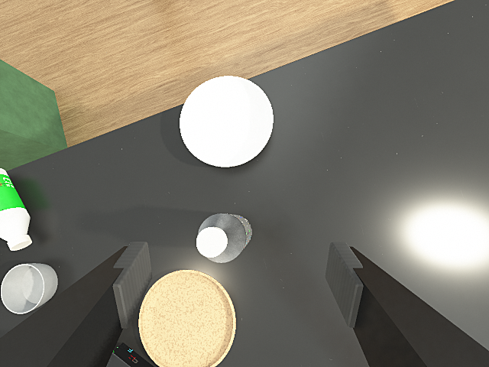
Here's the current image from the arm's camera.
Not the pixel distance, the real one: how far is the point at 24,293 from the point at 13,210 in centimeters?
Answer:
15.3 centimetres.
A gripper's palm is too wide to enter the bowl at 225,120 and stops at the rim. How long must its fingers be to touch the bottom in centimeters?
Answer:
3.7 centimetres.
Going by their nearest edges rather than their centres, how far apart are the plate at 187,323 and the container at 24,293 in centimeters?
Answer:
16.5 centimetres.
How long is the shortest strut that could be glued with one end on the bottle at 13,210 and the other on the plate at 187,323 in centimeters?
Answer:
23.3 centimetres.
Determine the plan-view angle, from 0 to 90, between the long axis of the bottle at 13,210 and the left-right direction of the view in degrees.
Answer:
54°.
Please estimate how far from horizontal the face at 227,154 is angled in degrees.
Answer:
24°.
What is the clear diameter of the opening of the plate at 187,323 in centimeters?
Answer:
15.5 centimetres.
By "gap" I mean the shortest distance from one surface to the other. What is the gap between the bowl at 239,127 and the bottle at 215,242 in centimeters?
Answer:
7.9 centimetres.
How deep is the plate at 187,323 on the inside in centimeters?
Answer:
1.1 centimetres.
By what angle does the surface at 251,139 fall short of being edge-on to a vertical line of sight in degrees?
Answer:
68°.
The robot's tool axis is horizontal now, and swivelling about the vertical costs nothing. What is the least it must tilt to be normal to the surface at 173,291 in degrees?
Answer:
90°.
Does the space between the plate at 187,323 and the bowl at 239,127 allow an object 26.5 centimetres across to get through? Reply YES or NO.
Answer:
NO.
